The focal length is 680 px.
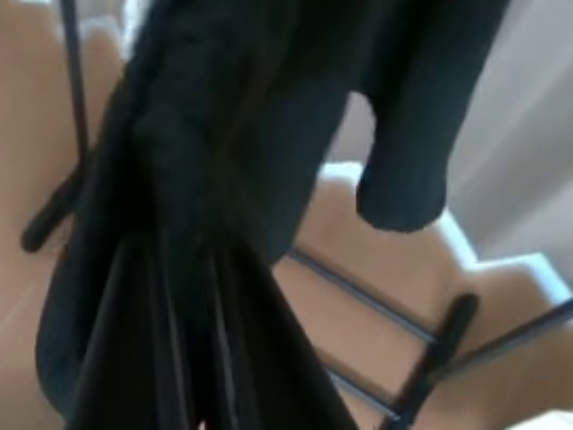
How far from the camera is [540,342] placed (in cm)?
138.9

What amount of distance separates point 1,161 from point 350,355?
2.590 feet

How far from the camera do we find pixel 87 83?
1443 millimetres

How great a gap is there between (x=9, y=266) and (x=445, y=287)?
0.836 metres

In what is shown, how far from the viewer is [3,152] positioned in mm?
1345

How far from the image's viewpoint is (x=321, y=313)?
1330 mm

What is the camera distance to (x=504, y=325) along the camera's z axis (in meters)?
1.386

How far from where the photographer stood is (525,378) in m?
1.353

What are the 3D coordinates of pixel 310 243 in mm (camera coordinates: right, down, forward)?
(42, 57, 1381)

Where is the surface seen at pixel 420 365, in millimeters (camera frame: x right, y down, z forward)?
(238, 278, 1321)

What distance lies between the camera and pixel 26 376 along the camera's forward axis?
3.814 feet

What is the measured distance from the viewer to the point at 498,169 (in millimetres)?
1267

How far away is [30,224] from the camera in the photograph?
1268 mm

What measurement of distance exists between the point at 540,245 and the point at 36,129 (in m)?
0.991

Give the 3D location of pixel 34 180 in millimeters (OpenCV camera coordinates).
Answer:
(-506, -74, 1333)
